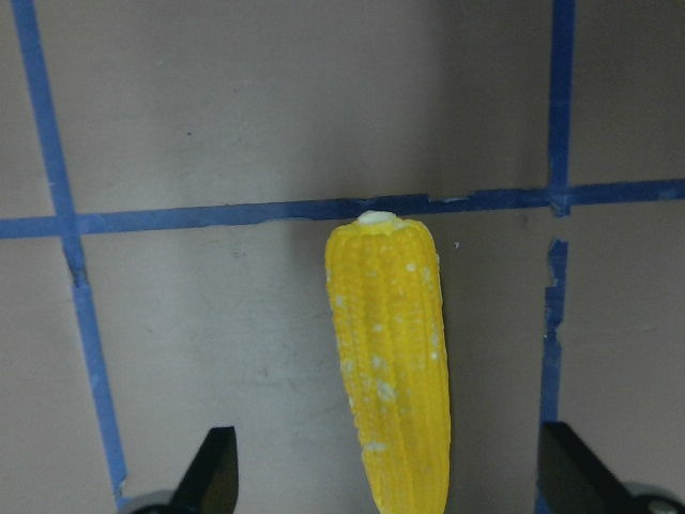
Seen from the wrist camera, the corn near (381,259) sits off the gripper axis vertically, at 0.05 meters up.
